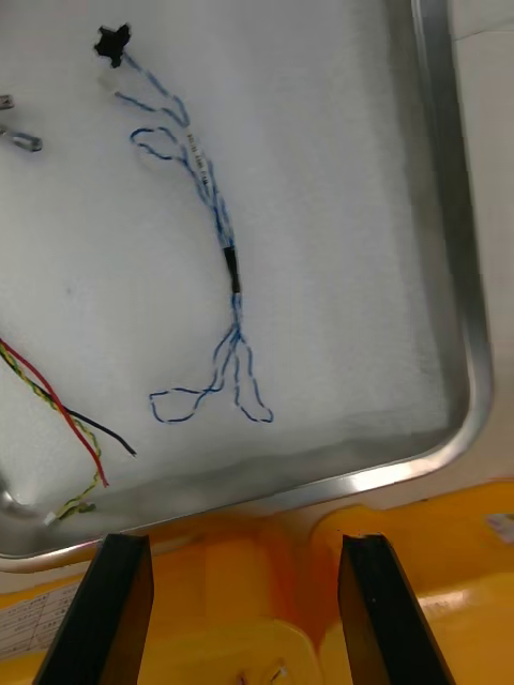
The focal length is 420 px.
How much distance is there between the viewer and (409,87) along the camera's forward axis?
16.5 cm

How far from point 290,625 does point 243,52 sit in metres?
0.224

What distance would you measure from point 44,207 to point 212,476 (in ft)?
0.476

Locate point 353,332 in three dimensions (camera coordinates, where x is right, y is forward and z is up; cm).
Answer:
(4.9, 19.5, 0.5)

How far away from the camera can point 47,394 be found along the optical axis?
7.87 inches

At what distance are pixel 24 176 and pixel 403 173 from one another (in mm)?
156

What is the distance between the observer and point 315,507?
23.0cm

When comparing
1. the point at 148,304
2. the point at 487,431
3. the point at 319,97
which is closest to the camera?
the point at 319,97

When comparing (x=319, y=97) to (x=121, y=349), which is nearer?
(x=319, y=97)

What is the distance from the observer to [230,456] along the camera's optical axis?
21.3cm

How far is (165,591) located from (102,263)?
0.520 ft

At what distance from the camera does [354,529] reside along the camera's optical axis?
21.9cm

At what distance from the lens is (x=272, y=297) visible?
0.189m

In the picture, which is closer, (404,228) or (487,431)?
(404,228)

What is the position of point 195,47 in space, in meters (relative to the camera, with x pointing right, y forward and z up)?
(-0.020, 0.158, 0.111)

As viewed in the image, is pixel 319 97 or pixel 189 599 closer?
pixel 319 97

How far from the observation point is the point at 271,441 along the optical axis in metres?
0.211

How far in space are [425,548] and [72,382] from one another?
0.183 m

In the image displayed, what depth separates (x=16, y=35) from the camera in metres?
0.155

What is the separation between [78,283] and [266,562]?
0.160 meters

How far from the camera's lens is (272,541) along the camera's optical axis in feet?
0.737

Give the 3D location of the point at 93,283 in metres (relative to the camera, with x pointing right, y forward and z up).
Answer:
(-0.068, 0.185, 0.026)

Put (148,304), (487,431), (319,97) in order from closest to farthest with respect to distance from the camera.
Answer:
(319,97) → (148,304) → (487,431)
